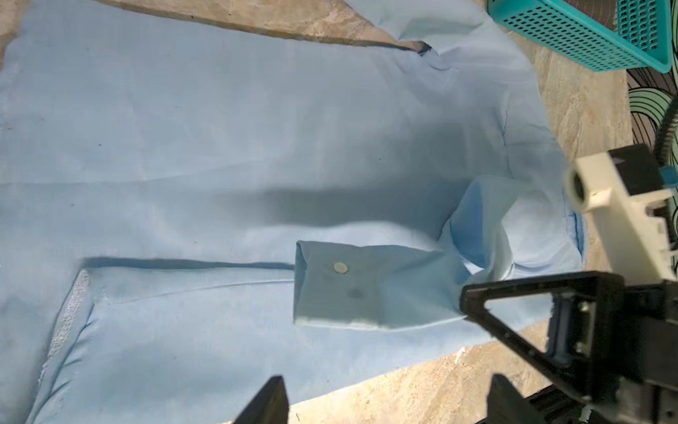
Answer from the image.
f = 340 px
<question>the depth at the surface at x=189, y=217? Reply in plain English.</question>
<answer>The surface at x=189, y=217 sits about 313 mm away.</answer>
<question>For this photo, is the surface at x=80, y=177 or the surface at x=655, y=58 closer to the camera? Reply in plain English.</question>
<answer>The surface at x=80, y=177 sits closer.</answer>
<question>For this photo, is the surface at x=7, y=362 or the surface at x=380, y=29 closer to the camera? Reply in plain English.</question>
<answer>The surface at x=7, y=362 sits closer.</answer>
